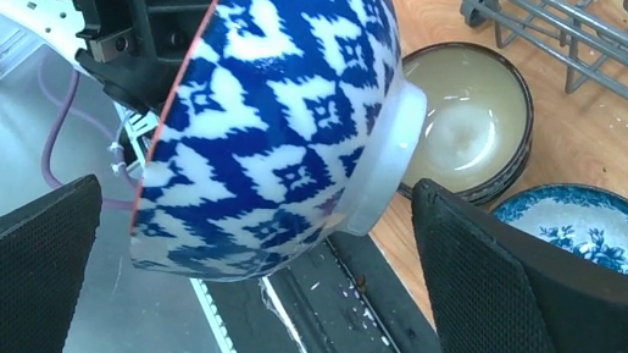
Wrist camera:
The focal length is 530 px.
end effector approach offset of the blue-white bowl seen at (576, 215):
9.1 cm.
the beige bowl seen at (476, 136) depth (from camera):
38.8 cm.
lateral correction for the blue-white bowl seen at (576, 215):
Right.
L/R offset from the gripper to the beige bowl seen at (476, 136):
15.4 cm to the right.
